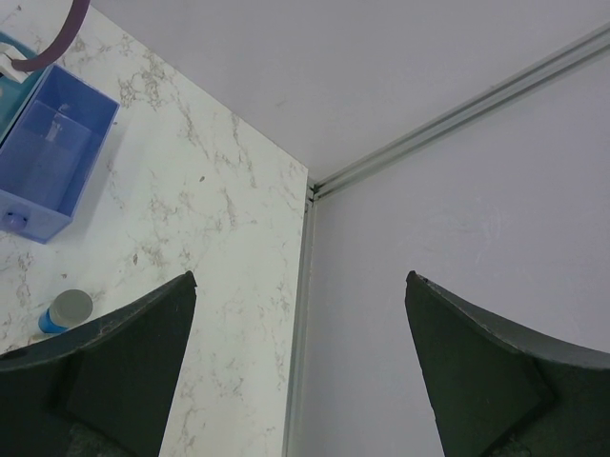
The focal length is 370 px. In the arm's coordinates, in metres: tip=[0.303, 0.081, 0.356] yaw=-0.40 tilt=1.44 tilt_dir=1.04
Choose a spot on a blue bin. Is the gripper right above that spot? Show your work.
Blue bin: at (50, 151)
Spot straight below the gripper: (55, 377)
Gap right in the picture ≈ -0.078 m
Gap up in the picture ≈ 0.235 m
Picture right, in the arm's axes = (cos(yaw), sin(yaw)) = (cos(-0.40), sin(-0.40)) = (0.921, -0.389)
Picture up, in the arm's axes = (-sin(yaw), cos(yaw)) = (0.389, 0.921)
Move = gap right × picture right + gap up × picture up = -0.078 × (0.921, -0.389) + 0.235 × (0.389, 0.921) = (0.020, 0.247) m
Target = tip + move = (0.303, 0.081) + (0.020, 0.247) = (0.323, 0.328) m
Distance to move = √(0.020² + 0.247²) = 0.248 m
Lined up (within 0.02 m)? 0.248 ≥ 0.02, so no
